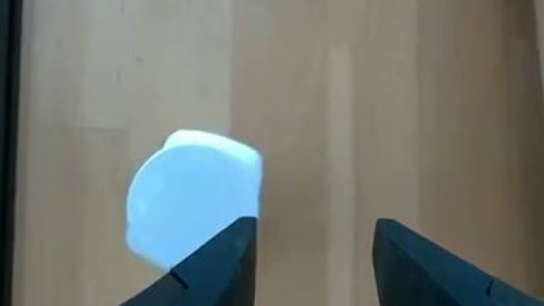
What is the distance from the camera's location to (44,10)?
0.22m

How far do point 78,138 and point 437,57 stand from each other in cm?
18.0

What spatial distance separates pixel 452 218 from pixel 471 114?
0.175 ft

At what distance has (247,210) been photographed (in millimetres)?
137

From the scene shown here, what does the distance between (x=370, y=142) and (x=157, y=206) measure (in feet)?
0.41

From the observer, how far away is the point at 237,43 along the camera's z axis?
0.23 meters

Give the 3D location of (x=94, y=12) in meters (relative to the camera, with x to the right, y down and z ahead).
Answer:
(-0.087, -0.069, 0.225)

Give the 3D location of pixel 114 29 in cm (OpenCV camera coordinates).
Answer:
(-7.7, -6.0, 22.4)

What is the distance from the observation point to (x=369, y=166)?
0.22 m

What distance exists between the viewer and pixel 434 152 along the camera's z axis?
226 mm

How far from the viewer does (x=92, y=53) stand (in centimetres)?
22.3

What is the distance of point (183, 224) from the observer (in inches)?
5.30

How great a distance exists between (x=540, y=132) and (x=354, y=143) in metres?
0.10

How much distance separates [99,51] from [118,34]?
0.040ft

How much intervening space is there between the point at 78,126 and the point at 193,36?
70 mm

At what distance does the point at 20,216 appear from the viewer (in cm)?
21.5

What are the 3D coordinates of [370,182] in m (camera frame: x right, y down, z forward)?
(0.048, 0.014, 0.223)

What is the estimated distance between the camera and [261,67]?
8.89 inches
